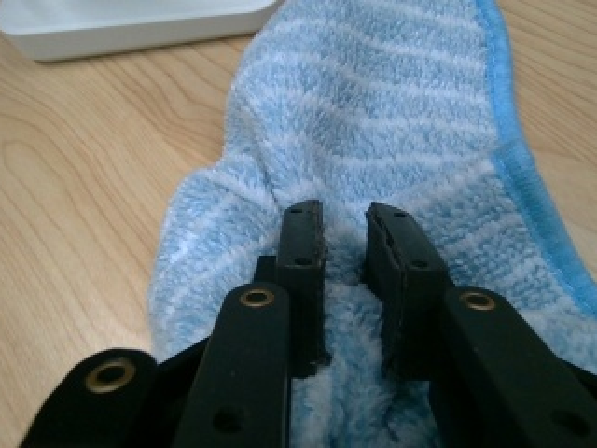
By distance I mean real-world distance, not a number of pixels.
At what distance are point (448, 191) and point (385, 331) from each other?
4.3 centimetres

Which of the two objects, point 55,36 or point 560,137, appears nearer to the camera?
point 560,137

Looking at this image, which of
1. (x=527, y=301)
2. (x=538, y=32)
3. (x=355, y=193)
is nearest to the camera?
(x=527, y=301)

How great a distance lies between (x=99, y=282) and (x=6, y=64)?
124 millimetres

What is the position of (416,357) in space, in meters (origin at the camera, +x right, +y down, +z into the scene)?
(0.022, 0.025, 0.075)

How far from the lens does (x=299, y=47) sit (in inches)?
4.98

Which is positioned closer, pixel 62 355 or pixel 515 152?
pixel 515 152

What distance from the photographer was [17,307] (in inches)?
5.27

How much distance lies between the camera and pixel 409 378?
0.076 m

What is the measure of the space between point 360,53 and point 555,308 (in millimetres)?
98

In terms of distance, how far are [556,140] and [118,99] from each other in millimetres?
164

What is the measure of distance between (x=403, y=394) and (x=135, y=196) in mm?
110

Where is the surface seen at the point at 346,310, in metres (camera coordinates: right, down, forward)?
(0.011, 0.019, 0.090)

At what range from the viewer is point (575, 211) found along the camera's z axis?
0.394ft

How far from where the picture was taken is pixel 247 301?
0.231 ft

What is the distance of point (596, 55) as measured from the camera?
0.143 metres

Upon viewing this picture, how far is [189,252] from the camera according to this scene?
10.0 cm

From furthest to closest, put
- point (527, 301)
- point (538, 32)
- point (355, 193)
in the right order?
1. point (538, 32)
2. point (355, 193)
3. point (527, 301)

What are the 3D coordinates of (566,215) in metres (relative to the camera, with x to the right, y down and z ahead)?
(0.081, -0.003, 0.120)

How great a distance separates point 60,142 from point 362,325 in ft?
0.461

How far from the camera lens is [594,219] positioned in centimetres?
11.9

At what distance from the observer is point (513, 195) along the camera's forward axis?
98 mm

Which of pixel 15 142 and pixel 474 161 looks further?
pixel 15 142
